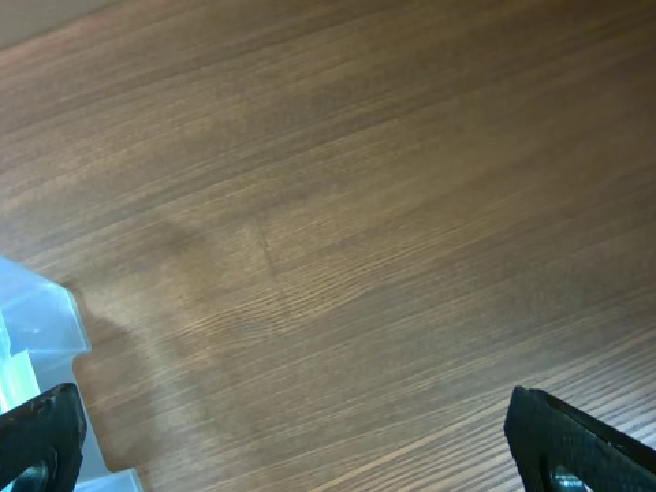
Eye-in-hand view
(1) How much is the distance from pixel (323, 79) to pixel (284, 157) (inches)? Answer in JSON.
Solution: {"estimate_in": 3.6}
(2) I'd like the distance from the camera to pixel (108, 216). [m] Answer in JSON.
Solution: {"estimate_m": 0.397}
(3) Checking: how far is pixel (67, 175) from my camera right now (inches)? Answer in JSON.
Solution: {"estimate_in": 16.1}
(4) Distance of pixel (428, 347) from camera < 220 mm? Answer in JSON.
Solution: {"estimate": false}
